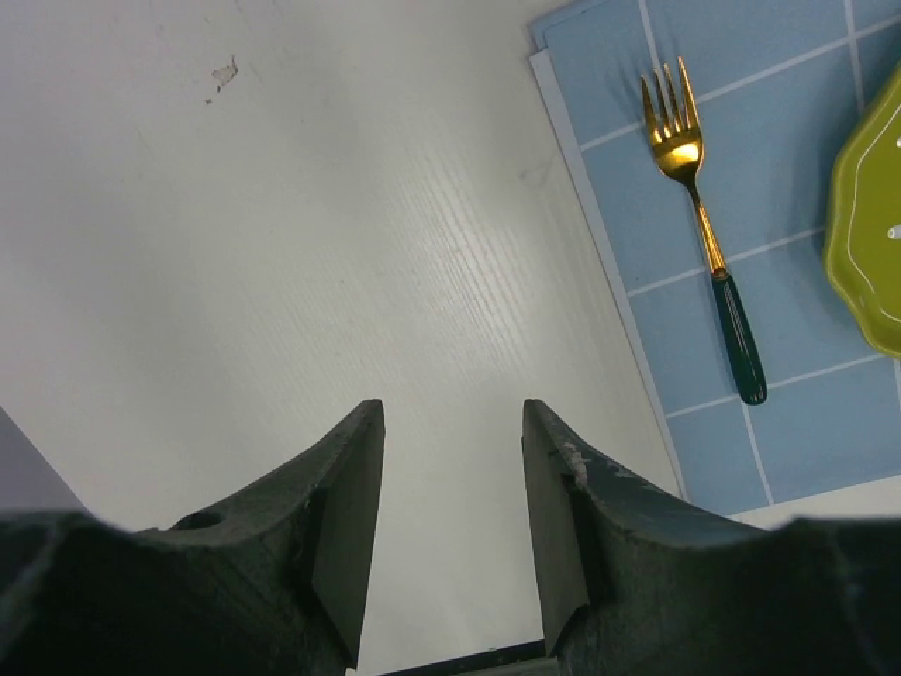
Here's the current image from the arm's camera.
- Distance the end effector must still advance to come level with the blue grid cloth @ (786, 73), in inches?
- Something like 6.8 in.
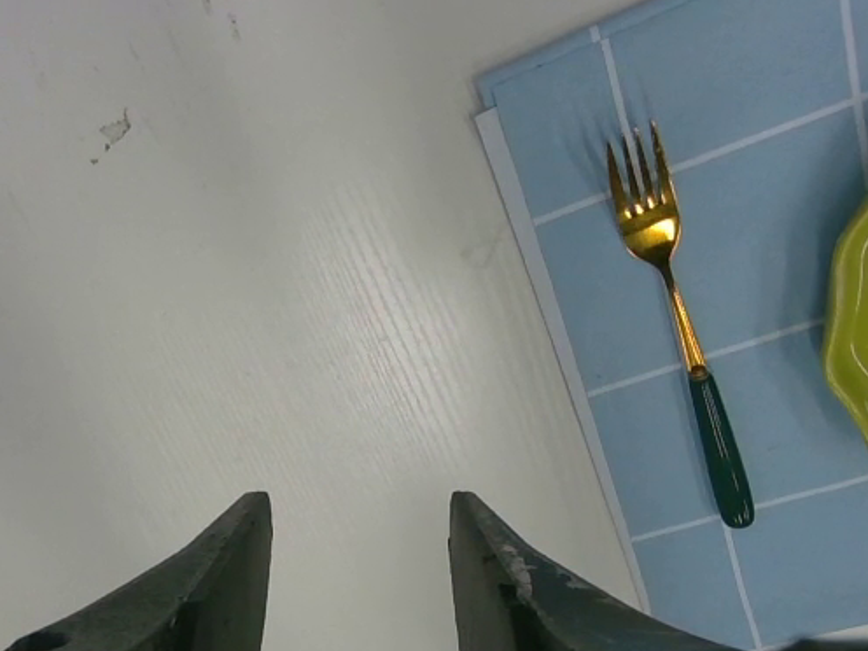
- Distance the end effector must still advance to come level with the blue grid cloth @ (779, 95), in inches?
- Something like 7.0 in.
